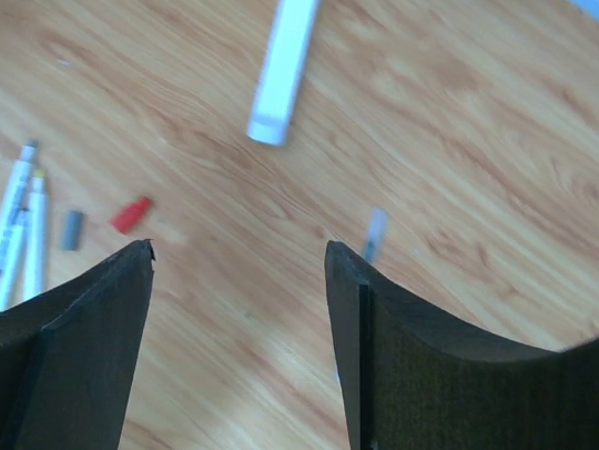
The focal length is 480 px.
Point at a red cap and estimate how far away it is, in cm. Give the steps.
Location: (131, 213)
Opposite edges: (117, 229), (148, 198)
Apparent size = √((148 - 117)² + (229 - 198)²) = 44 px
Real size ≈ 3.4 cm
Distance = focal length × real size / apparent size = 480 × 3.4 / 44 = 37.1 cm
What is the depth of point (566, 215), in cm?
41.8
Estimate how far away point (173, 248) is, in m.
0.384
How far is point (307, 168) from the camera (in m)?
0.406
